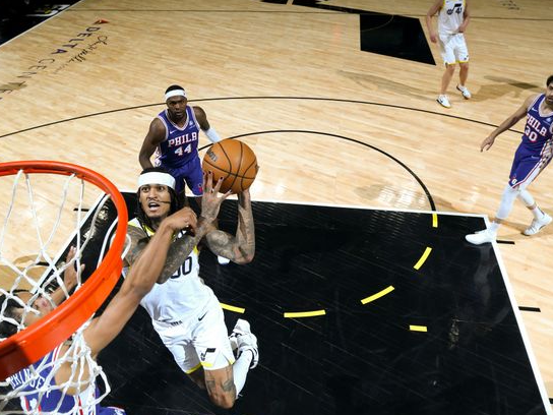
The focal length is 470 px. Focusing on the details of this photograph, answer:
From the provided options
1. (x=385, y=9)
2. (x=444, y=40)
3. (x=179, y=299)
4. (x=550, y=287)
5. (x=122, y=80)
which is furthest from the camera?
(x=385, y=9)

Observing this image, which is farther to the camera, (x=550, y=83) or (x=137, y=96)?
(x=137, y=96)

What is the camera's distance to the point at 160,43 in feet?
32.1

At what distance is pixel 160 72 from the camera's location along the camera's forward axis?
8419 mm

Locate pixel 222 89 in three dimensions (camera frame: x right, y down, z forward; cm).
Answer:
(-90, -196, 775)

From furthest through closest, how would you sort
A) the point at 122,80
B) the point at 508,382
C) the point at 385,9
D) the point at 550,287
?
the point at 385,9
the point at 122,80
the point at 550,287
the point at 508,382

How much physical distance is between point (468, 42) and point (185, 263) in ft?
29.0

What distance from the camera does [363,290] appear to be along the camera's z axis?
13.3 feet

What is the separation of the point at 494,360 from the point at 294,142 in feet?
12.2

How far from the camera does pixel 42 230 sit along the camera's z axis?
4809 mm

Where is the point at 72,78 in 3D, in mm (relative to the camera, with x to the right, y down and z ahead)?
(-3602, -2272, 8306)

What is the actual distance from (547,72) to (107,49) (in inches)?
327

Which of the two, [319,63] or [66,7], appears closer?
[319,63]

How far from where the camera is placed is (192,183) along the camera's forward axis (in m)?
4.39

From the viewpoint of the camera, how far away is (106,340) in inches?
75.1

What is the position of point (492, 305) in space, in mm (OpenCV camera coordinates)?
(1819, 826, 3902)

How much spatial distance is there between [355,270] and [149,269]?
8.49 feet

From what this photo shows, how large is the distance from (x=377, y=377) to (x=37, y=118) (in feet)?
20.3

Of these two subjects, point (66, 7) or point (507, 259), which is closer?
point (507, 259)

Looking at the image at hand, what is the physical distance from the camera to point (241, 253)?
2771 mm

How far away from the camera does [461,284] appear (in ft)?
13.4

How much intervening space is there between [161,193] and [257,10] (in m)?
10.2

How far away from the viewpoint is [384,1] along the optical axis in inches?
471
